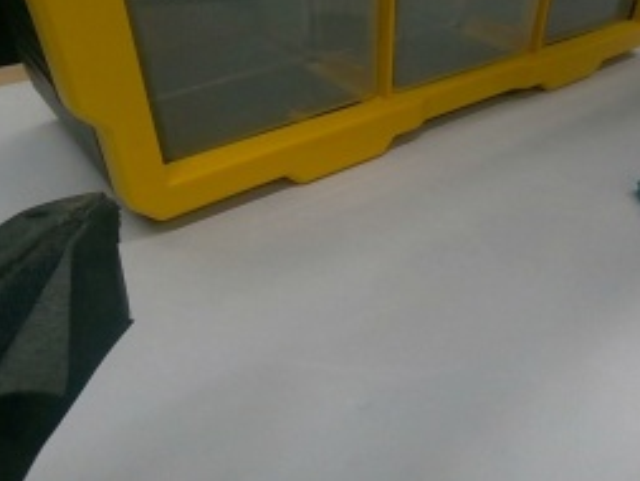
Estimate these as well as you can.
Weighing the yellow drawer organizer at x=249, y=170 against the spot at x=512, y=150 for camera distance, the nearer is the yellow drawer organizer at x=249, y=170.
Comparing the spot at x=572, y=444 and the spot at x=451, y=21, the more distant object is the spot at x=451, y=21.
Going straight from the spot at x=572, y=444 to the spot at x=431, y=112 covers 19.4 cm.
